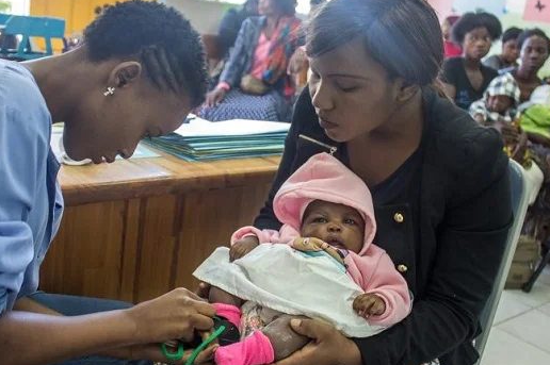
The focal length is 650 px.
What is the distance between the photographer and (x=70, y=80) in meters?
1.03

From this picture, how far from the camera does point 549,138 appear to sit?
13.5 feet

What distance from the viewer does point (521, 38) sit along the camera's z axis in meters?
4.78

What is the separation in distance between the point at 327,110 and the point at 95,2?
4.67 meters

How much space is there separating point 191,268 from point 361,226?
2.11 feet

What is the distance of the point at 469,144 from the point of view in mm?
1298

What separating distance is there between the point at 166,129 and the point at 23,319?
402 millimetres

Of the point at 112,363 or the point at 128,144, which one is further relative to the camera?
the point at 112,363

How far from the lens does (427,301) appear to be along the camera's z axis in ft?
4.25

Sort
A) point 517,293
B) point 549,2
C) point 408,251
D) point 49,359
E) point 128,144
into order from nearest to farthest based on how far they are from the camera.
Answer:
point 49,359 < point 128,144 < point 408,251 < point 517,293 < point 549,2

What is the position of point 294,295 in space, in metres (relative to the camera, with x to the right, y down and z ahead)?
(0.04, 0.21, 1.20)

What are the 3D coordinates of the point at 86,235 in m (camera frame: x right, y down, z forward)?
(-0.45, 0.13, 1.55)

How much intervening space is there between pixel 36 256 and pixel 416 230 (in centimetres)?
72

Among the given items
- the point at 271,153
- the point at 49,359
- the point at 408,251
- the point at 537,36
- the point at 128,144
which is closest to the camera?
the point at 49,359

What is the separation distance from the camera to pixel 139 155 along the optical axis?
169 cm

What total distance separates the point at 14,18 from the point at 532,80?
3.33 metres

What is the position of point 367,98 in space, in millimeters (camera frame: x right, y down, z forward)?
(180, -164, 1283)

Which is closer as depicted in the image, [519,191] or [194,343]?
[194,343]

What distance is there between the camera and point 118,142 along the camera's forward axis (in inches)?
42.1

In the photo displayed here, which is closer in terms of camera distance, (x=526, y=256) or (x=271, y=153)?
(x=271, y=153)

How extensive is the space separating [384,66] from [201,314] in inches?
23.0

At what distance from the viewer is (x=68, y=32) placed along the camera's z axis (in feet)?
17.7

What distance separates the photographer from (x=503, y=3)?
682cm
